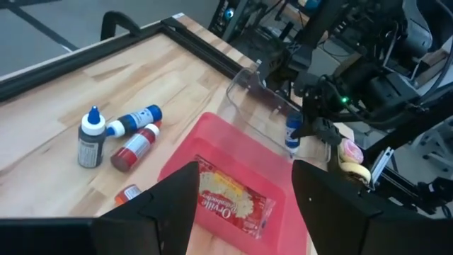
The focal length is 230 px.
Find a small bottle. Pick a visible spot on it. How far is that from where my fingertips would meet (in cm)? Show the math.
Where the fingertips would meet: at (249, 169), depth ≈ 11.0 cm
Small bottle: at (132, 121), depth ≈ 40.5 cm
Ahead = object depth − fingertip depth = 40.5 − 11.0 = 29.5 cm
Right of the fingertips ≈ -17.9 cm
Down from the fingertips ≈ -3.4 cm
Straight-line distance = √(ahead² + right² + down²) = √(29.5² + (-17.9)² + (-3.4)²) = 34.7 cm
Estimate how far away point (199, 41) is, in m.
0.725
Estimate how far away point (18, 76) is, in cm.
37.8
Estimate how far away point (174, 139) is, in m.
0.463
